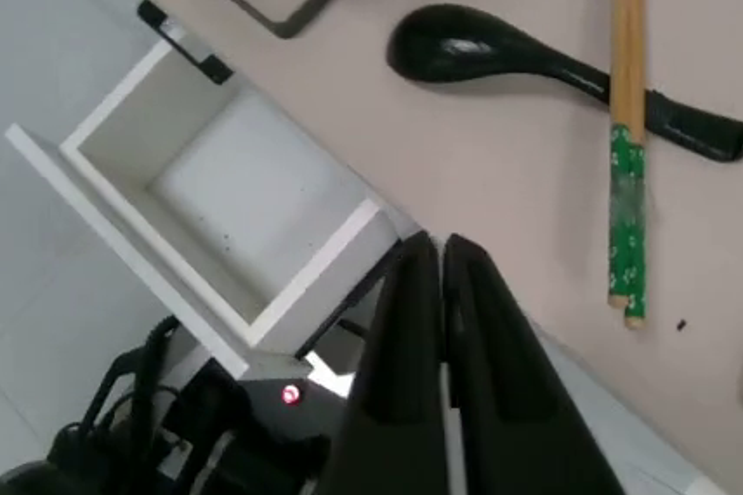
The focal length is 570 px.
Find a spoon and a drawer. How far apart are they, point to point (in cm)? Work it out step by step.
Spoon: at (455, 44), depth ≈ 25.3 cm
Drawer: at (247, 224), depth ≈ 71.7 cm
Gap across the image ≈ 22.1 cm
Depth gap = 71.7 - 25.3 = 46.4 cm
Total distance = √(gap across the image² + depth gap²) = √(22.1² + 46.4²) = 51.4 cm
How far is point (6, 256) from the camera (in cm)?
120.0
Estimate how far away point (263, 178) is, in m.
0.723
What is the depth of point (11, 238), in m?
1.201
